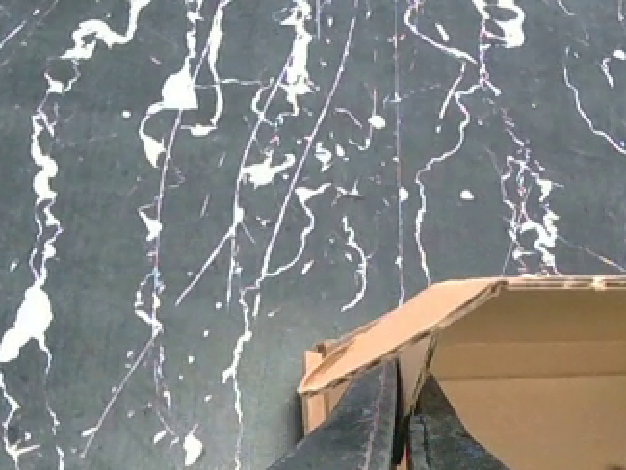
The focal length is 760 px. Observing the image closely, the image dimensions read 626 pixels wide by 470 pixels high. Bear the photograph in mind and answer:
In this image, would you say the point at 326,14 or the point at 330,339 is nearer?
the point at 330,339

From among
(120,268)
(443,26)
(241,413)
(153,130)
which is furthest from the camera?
(443,26)

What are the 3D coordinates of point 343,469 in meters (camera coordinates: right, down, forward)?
(0.004, 0.029, 0.092)

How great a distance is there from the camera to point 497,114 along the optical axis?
0.331 metres

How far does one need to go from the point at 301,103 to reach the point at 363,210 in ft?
0.182

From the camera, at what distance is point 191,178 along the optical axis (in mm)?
295

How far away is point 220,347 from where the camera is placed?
26.3cm

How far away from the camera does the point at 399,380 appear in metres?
0.134

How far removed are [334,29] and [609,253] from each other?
0.155 metres

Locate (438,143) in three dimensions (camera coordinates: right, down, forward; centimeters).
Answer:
(5.3, -3.8, 31.9)

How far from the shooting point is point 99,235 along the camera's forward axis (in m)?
0.278

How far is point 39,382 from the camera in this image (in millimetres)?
250

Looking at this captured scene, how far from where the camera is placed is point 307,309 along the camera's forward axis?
0.274 metres

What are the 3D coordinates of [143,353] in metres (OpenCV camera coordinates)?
(-0.056, 0.040, 0.258)

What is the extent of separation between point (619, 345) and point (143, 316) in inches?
6.60

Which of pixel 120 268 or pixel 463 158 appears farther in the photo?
pixel 463 158

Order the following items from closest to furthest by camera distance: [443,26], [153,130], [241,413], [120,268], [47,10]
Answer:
[241,413], [120,268], [153,130], [47,10], [443,26]

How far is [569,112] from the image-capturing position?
0.338 meters

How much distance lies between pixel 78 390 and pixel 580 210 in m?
0.207

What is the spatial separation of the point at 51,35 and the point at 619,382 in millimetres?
260

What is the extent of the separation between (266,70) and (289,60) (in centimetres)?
1.2

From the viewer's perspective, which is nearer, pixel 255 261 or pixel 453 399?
pixel 453 399

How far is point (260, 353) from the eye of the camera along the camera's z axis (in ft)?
0.863
